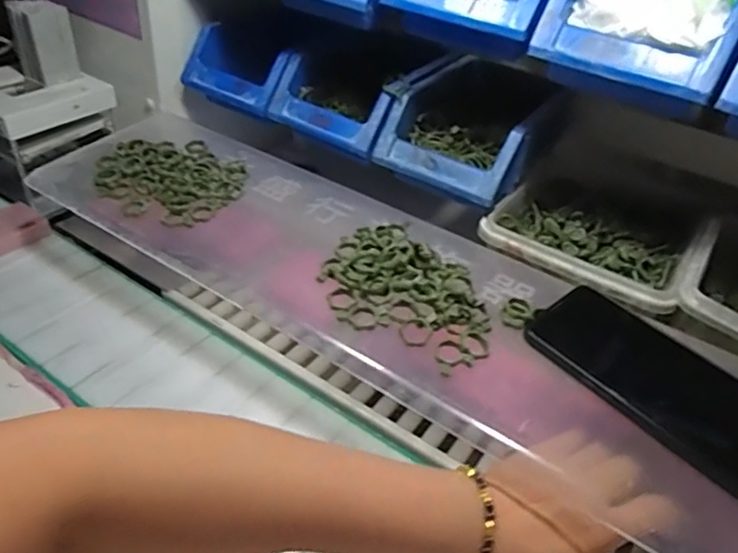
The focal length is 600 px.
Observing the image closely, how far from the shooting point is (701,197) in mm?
575

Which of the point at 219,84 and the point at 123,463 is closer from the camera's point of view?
the point at 123,463

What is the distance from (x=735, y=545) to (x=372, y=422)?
0.253 metres

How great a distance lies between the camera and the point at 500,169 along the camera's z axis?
49.8cm

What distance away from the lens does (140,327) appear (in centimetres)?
52.1

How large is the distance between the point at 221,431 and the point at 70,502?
74 millimetres

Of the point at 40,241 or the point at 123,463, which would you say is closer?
the point at 123,463

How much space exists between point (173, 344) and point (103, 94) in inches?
12.59

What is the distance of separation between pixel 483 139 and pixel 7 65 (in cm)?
53.0

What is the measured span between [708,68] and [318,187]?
1.041 feet

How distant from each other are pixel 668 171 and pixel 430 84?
0.799 feet

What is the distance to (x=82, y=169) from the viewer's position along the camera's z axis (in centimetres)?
54.5

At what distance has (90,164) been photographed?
55.0 centimetres

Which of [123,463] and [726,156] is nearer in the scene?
[123,463]

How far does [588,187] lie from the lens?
61.4 centimetres

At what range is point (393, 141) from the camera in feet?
1.782

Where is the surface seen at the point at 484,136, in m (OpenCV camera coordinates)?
(0.107, -0.130, 0.555)

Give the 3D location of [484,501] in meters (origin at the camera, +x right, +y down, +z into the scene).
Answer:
(0.067, 0.131, 0.352)

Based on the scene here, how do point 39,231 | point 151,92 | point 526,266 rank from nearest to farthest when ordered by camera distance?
1. point 526,266
2. point 39,231
3. point 151,92

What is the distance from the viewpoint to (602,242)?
537mm

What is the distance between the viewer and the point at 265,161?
0.588 meters

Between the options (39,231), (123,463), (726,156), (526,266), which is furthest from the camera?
(39,231)

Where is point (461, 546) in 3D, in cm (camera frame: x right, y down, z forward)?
(5.1, 14.9, 33.4)
